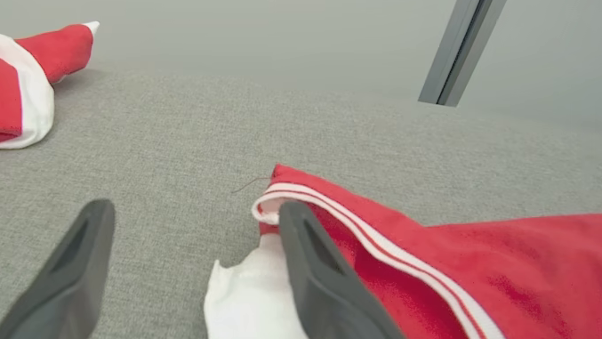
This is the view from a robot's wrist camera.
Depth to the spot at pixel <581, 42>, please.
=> 712 mm.
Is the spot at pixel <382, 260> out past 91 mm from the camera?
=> Yes.
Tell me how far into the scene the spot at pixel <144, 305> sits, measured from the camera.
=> 183 mm.
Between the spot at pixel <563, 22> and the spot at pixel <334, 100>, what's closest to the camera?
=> The spot at pixel <334, 100>.
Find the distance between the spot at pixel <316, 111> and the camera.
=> 375 mm.
